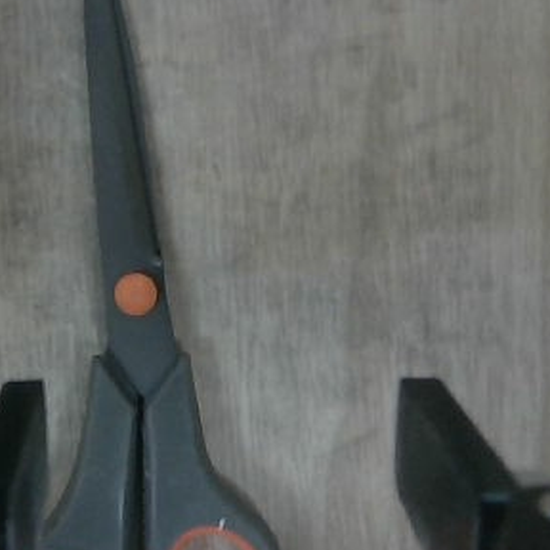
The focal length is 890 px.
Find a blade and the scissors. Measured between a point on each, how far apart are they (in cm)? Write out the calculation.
Blade: pixel (138, 340), depth ≈ 20.7 cm
Scissors: pixel (148, 493), depth ≈ 20.6 cm
Gap across the image ≈ 3.5 cm
Depth gap = 20.7 - 20.6 = 0.1 cm
Straight-line distance = √(gap across the image² + depth gap²) = √(3.5² + 0.1²) = 3.5 cm
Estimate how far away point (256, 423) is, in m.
0.213
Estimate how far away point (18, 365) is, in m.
0.212
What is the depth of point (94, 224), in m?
0.210
